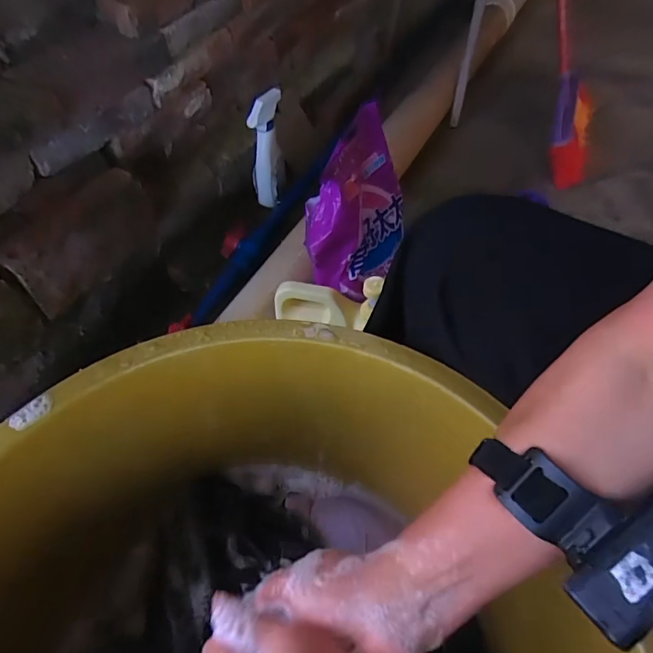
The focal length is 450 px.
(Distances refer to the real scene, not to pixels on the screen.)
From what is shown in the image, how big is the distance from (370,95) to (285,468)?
98.1 cm

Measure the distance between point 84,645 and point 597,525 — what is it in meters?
0.450

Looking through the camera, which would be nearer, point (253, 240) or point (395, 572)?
point (395, 572)

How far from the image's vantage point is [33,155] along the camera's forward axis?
61.6 cm

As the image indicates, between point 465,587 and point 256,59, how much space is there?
0.988m

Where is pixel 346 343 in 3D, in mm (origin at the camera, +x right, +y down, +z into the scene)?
(16, 14, 374)

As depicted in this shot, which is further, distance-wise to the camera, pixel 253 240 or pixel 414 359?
pixel 253 240

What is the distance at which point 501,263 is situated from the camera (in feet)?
1.106

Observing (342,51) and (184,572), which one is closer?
(184,572)

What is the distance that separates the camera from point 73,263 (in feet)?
2.076

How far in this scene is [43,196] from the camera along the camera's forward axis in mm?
604

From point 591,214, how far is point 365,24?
81.2cm

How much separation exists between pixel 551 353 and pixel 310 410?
0.225 m

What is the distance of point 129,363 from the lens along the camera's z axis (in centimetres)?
36.1

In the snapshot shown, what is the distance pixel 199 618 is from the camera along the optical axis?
40.1 centimetres

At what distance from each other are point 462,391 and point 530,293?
89mm

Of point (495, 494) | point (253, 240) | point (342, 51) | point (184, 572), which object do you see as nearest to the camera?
point (495, 494)

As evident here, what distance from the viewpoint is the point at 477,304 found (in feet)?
1.138

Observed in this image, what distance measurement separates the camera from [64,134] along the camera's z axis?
63.7 cm

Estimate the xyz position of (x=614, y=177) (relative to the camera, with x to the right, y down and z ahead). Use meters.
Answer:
(0.674, -0.349, 1.055)

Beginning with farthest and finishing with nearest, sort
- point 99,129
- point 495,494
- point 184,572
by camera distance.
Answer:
point 99,129
point 184,572
point 495,494

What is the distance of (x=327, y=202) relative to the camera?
626 millimetres

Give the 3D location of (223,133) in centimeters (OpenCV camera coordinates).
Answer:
(-21.0, -39.3, 92.0)
